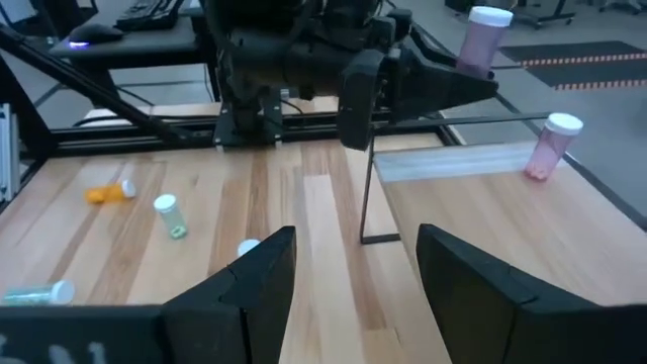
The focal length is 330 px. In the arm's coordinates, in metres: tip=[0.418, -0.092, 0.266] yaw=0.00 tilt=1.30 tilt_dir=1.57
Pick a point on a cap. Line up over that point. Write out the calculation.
Cap: at (165, 201)
Where the gripper would land: below the image
Gap right in the image ≈ -0.218 m
Gap up in the image ≈ 0.242 m
Image right, in the arm's axes = (cos(yaw), sin(yaw)) = (cos(0.00), sin(0.00)) = (1.000, 0.000)
Image up, in the arm's axes = (-sin(yaw), cos(yaw)) = (0.000, 1.000)
Move = gap right · image right + gap up · image up = -0.218 · (1.000, 0.000) + 0.242 · (0.000, 1.000) = (-0.218, 0.242) m
Goal = tip + move = (0.418, -0.092) + (-0.218, 0.242) = (0.200, 0.150) m
Length of the move = √((-0.218)² + 0.242²) = 0.326 m
Lined up to begin with (within 0.02 m)? 0.326 ≥ 0.02, so no
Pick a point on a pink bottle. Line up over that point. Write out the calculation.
Pink bottle: at (562, 126)
Where the gripper would land: below the image
Gap right in the image ≈ 0.192 m
Gap up in the image ≈ 0.179 m
Image right, in the arm's axes = (cos(yaw), sin(yaw)) = (cos(0.00), sin(0.00)) = (1.000, 0.000)
Image up, in the arm's axes = (-sin(yaw), cos(yaw)) = (0.000, 1.000)
Move = gap right · image right + gap up · image up = 0.192 · (1.000, 0.000) + 0.179 · (0.000, 1.000) = (0.192, 0.179) m
Goal = tip + move = (0.418, -0.092) + (0.192, 0.179) = (0.610, 0.087) m
Length of the move = √(0.192² + 0.179²) = 0.262 m
Lined up to begin with (within 0.02 m)? 0.262 ≥ 0.02, so no
